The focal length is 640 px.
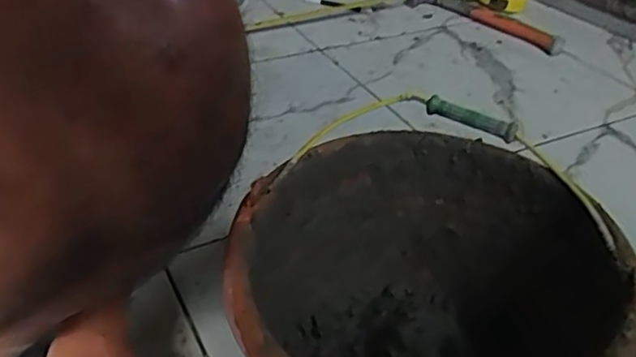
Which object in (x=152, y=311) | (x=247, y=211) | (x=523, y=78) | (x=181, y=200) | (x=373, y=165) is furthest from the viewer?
(x=523, y=78)

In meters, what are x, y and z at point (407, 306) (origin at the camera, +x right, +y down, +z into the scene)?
(0.081, 0.115, 0.579)

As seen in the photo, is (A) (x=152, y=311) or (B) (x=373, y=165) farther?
(A) (x=152, y=311)

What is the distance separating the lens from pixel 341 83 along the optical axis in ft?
3.501

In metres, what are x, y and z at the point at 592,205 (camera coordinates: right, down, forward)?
(0.199, 0.020, 0.467)

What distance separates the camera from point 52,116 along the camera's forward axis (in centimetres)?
21.5

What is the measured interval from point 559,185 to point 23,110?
1.309 feet

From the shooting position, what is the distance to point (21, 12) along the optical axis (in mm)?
204

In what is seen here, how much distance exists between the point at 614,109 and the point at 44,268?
38.76 inches

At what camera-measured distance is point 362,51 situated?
1.165 m

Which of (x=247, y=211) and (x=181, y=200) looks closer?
(x=181, y=200)

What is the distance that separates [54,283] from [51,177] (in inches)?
3.00

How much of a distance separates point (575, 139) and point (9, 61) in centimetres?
84.8

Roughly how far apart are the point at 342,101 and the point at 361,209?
0.492 metres

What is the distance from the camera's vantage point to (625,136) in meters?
0.940

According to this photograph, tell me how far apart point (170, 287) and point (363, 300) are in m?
0.202

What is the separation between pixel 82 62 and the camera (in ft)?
0.678

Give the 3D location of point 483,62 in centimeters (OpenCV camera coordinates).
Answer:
(29.2, -20.5, 113.6)

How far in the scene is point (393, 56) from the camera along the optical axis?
115.5 centimetres

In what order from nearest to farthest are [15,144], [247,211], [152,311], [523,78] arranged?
[15,144] → [247,211] → [152,311] → [523,78]

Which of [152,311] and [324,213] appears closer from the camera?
[324,213]

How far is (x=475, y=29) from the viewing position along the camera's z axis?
1.298 m

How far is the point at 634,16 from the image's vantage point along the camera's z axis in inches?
50.82
